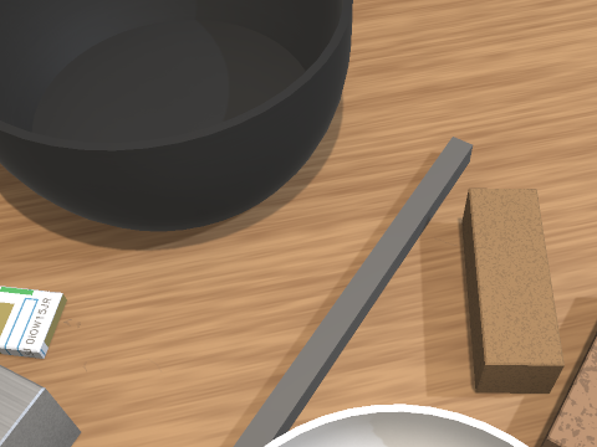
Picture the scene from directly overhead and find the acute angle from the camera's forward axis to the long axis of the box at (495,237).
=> 8°
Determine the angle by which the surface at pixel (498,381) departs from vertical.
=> 0°
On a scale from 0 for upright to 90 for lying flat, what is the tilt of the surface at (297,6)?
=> 16°
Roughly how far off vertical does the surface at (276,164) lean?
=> 10°
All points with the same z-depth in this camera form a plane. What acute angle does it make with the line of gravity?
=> 53°
